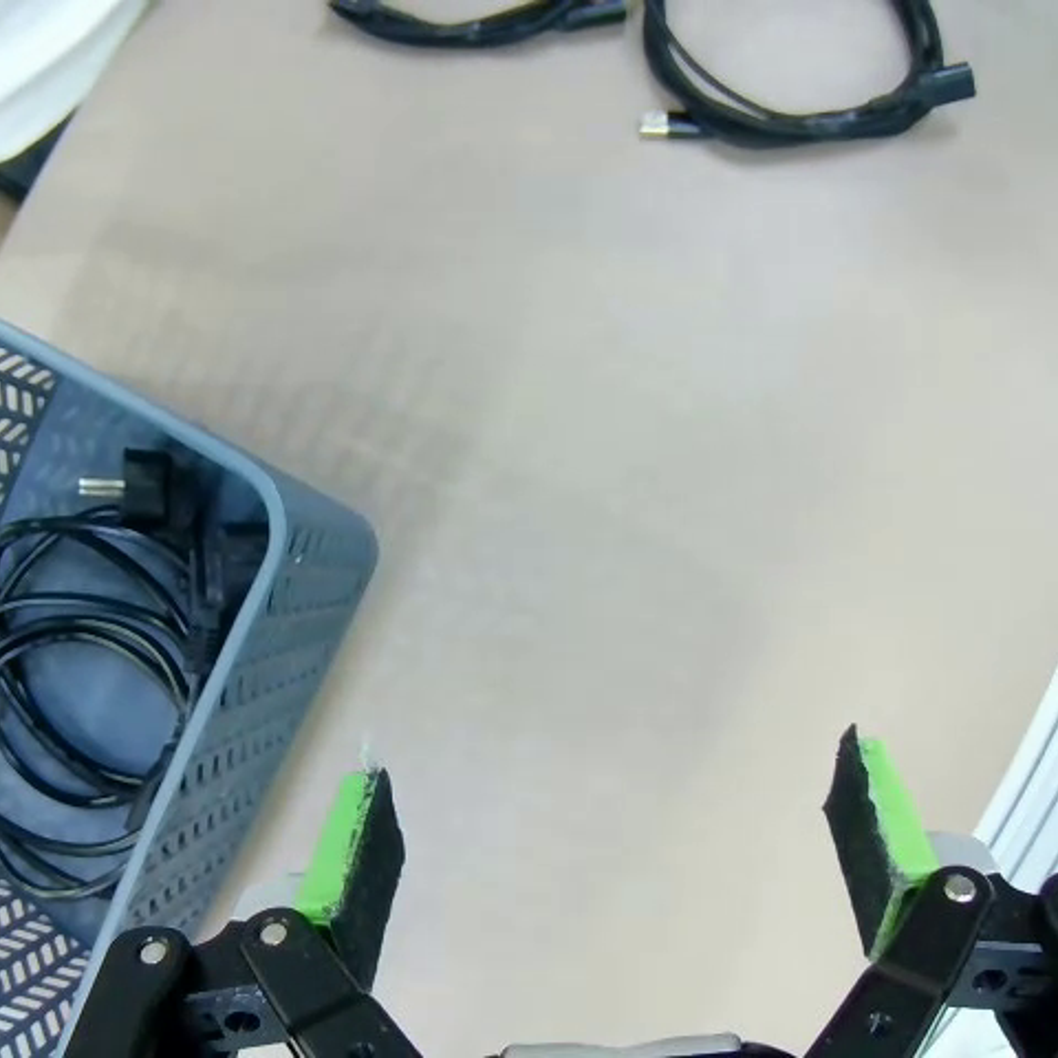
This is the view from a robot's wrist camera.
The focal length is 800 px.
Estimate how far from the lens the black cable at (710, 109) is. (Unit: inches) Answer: about 11.9 inches
